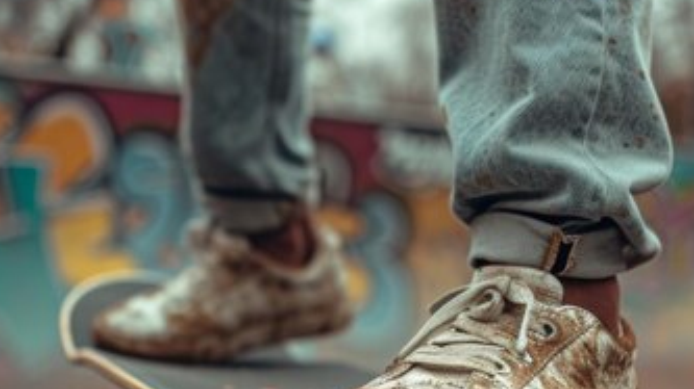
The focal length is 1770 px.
Which is farther from the spot the photo was taken from, the cuffed jean hem seen at x=555, y=246 or pixel x=209, y=82?
a: the cuffed jean hem seen at x=555, y=246 b: pixel x=209, y=82
b
How far off is pixel x=630, y=80 from whoever took this picture?
a: 21 inches b: 11 inches c: 39 inches
c
If I drew a straight line from the cuffed jean hem seen at x=555, y=246 to pixel x=209, y=82, how long would it be?
a: 20 inches b: 41 inches
a
Please determine how far apart pixel x=630, y=80 and pixel x=511, y=98 are.
a: 10 inches b: 5 inches c: 18 inches d: 3 inches
d
how far away is pixel x=515, y=294 from the camera in this shot
a: 19 inches b: 38 inches
b
Compute the depth of pixel x=511, y=98 in camera coordinates.
a: 39 inches b: 20 inches c: 10 inches
a
